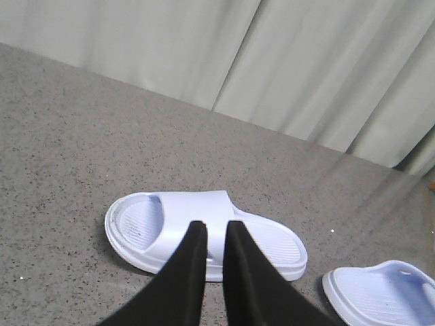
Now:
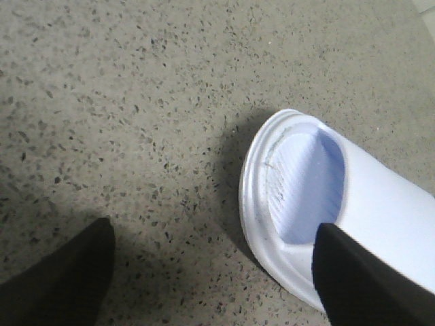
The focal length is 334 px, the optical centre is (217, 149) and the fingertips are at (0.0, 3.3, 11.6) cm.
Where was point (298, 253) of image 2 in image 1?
[151, 249]
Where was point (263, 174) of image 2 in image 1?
[114, 225]
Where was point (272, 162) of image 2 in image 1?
[121, 221]
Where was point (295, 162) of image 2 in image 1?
[142, 217]
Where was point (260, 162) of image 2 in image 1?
[110, 222]
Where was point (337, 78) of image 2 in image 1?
[162, 169]
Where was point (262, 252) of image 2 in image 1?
[134, 260]
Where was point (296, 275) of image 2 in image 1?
[157, 261]
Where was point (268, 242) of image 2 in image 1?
[135, 253]
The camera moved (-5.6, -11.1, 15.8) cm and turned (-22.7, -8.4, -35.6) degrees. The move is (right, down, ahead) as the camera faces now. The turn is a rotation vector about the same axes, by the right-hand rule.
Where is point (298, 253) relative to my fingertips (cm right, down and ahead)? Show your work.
Match in image 1: (151, 249)
Lens distortion: small
Corrected for the turn = (151, 249) rotated by (22.7, 8.4, 35.6) degrees = (195, 81)
Disparity in y = 81 - 253 = -172 px
Pixels from centre = 81 - 149 = -68 px
Depth = (focal length * move down - pixels from centre * move ahead) / disparity = (334 * (-11.1) - (-68) * 15.8) / (-172) = (-3707.4 - (-1074.4)) / (-172) = -2633 / (-172) = 15.3 cm
Right of the camera = (x - centre x) * depth / focal length = (298 - 217) * 15.3 / 334 = 3.7 cm
Down from the camera = (y - centre y) * depth / focal length = (253 - 149) * 15.3 / 334 = 4.8 cm
From the fingertips = (right, down, depth) - fingertips = (3.7, 4.8, 15.3) - (0.0, 3.3, 11.6) = (3.7, 1.5, 3.7) cm
Would closing now pinch that exact spot? no
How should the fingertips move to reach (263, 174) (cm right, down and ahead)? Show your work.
Match in image 1: (114, 225)
Lens distortion: small
Corrected for the turn = (114, 225) rotated by (22.7, 8.4, 35.6) degrees = (177, 40)
Disparity in y = 40 - 174 = -134 px
Pixels from centre = 40 - 149 = -109 px
Depth = (focal length * move down - pixels from centre * move ahead) / disparity = (334 * (-11.1) - (-109) * 15.8) / (-134) = (-3707.4 - (-1722.2)) / (-134) = -1985.2 / (-134) = 14.8 cm
Right of the camera = (x - centre x) * depth / focal length = (263 - 217) * 14.8 / 334 = 2.0 cm
Down from the camera = (y - centre y) * depth / focal length = (174 - 149) * 14.8 / 334 = 1.1 cm
From the fingertips = (right, down, depth) - fingertips = (2.0, 1.1, 14.8) - (0.0, 3.3, 11.6) = (2.0, -2.2, 3.2) cm
Would closing now pinch that exact spot? no
